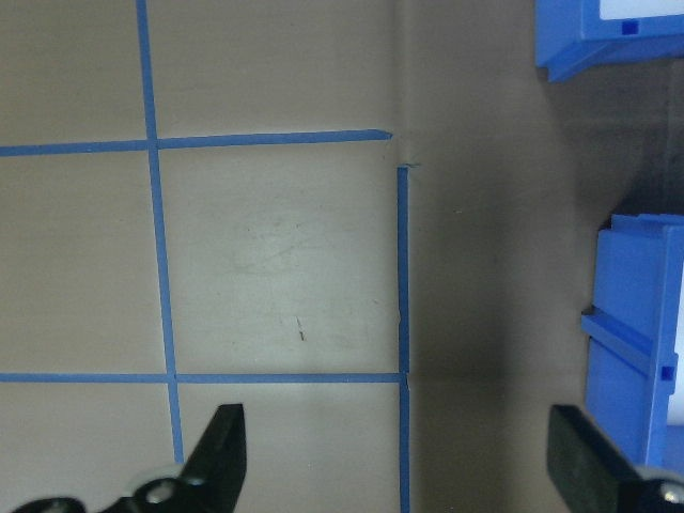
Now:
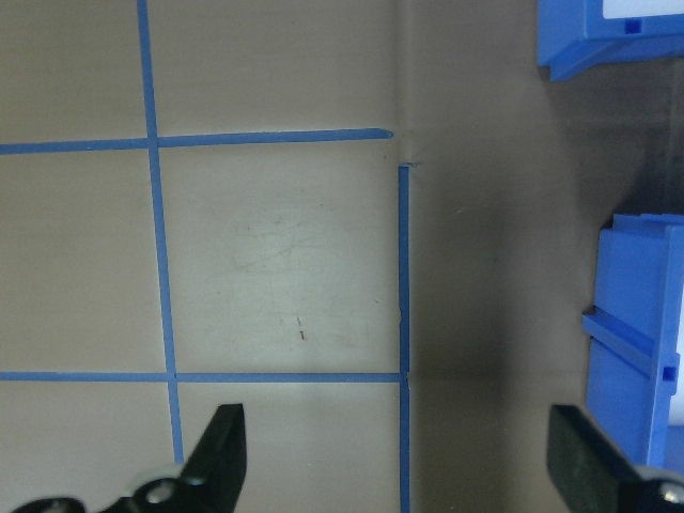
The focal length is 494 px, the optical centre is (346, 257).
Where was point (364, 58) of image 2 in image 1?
[363, 59]
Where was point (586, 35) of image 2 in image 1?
[583, 36]
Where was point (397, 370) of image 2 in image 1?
[396, 370]
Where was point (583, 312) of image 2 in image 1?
[581, 312]
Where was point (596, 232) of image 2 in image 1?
[595, 232]
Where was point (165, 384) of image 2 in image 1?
[164, 385]
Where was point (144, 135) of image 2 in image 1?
[144, 136]
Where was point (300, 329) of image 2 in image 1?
[300, 330]
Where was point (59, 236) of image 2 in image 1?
[59, 238]
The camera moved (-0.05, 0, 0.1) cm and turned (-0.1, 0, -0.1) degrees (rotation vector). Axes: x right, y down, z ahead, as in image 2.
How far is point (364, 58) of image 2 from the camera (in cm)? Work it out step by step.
In image 1: (363, 59)
Lens distortion: small
Without the rotation = (363, 59) rotated by (0.1, 0, 0.1) degrees = (363, 58)
Parallax in x = 363 - 364 = -1 px, too small to triangulate
Estimated depth ≈ 45.4 cm
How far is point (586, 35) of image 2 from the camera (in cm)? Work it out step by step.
In image 1: (583, 36)
Lens distortion: small
Without the rotation = (583, 36) rotated by (0.1, 0, 0.1) degrees = (584, 35)
Parallax in x = 584 - 586 = -2 px, too small to triangulate
Estimated depth ≈ 30.6 cm
